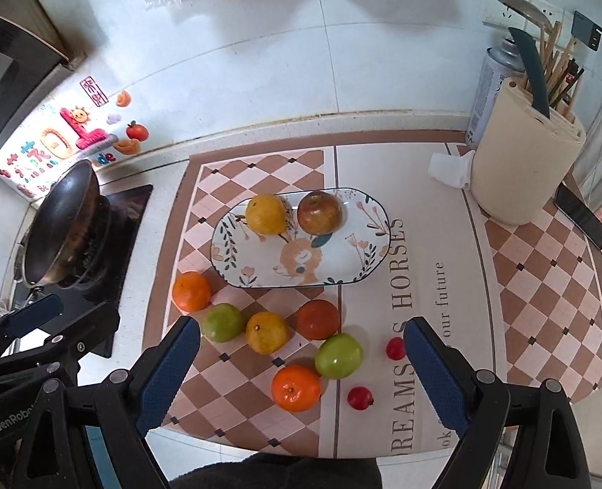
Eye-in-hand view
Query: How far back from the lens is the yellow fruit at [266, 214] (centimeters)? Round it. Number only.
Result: 38
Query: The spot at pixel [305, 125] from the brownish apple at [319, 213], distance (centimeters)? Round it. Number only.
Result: 23
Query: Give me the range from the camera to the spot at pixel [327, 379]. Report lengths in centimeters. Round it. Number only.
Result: 32
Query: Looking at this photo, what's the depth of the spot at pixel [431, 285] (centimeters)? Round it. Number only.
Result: 35
